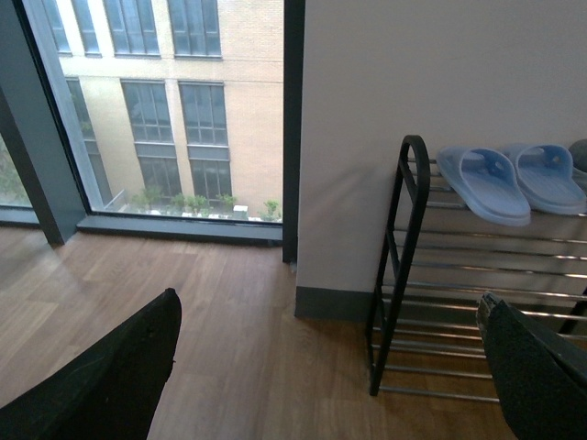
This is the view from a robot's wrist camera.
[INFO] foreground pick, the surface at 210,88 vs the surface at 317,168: The surface at 317,168.
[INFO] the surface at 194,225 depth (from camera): 126 centimetres.
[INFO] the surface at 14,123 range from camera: 102 centimetres.
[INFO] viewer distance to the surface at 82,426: 6 centimetres.
